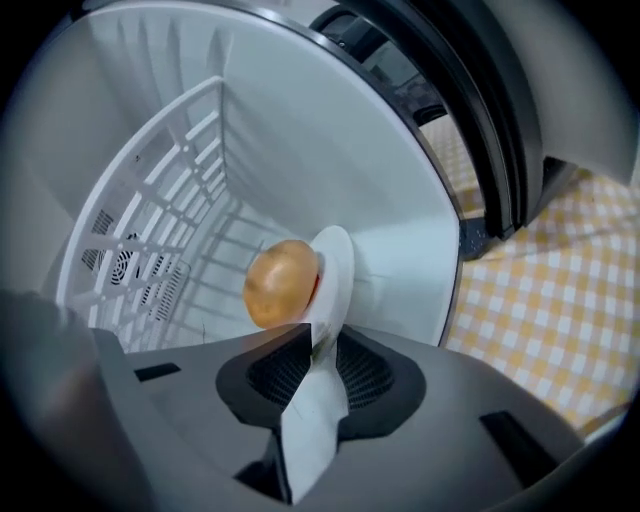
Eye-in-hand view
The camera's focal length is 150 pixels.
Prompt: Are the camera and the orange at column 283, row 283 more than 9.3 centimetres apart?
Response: yes

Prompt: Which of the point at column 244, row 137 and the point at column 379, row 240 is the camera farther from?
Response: the point at column 379, row 240

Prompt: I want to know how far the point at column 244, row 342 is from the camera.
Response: about 7.0 centimetres

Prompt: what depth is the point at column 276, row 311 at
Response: about 13.1 centimetres

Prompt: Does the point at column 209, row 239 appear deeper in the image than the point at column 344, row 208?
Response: yes

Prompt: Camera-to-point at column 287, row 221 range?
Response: about 20.5 centimetres

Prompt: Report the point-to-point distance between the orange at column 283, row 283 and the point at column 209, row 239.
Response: about 14.6 centimetres

